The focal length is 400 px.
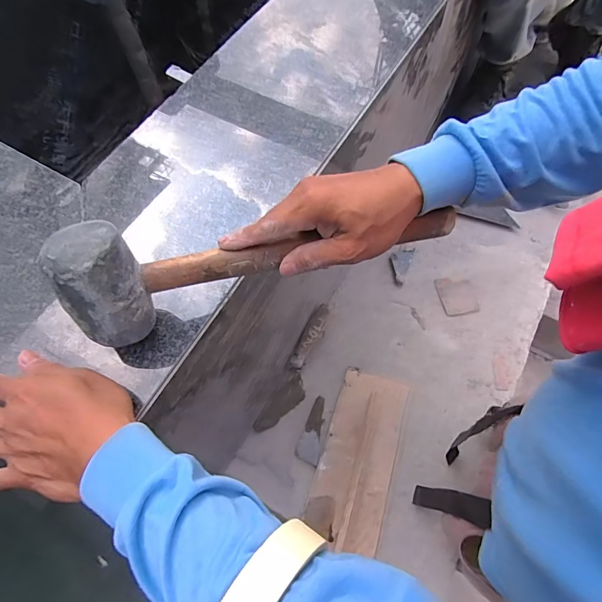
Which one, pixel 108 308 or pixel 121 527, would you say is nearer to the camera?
pixel 121 527

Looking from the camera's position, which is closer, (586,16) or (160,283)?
(160,283)

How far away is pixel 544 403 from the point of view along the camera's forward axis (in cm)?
34.7

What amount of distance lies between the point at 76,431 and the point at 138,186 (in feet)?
0.883

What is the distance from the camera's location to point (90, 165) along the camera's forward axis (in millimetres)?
1778

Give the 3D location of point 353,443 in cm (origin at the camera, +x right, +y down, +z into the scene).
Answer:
(9.5, 25.8, 73.1)

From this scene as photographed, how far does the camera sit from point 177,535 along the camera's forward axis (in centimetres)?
24.0

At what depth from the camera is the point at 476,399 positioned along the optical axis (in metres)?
0.786

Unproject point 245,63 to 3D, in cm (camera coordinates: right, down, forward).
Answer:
(-7.2, -31.0, 52.5)

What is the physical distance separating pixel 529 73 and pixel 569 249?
3.916ft

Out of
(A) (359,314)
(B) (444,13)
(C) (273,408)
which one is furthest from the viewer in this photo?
(A) (359,314)

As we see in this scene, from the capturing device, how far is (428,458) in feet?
2.429

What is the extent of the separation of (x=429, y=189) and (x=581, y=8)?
1.113 metres

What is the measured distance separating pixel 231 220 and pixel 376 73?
0.283 meters

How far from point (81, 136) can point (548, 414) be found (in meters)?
1.955

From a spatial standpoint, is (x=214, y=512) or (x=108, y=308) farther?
(x=108, y=308)

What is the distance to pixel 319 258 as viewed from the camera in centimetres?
31.9

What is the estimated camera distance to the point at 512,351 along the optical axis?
2.696ft

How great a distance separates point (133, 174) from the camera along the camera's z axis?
0.452 m

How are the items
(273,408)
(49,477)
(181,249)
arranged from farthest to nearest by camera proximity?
(273,408) > (181,249) > (49,477)

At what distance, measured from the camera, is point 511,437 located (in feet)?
1.332

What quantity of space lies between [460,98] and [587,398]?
1.079 m

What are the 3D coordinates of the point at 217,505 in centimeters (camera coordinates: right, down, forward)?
(-5.4, 13.4, 26.4)
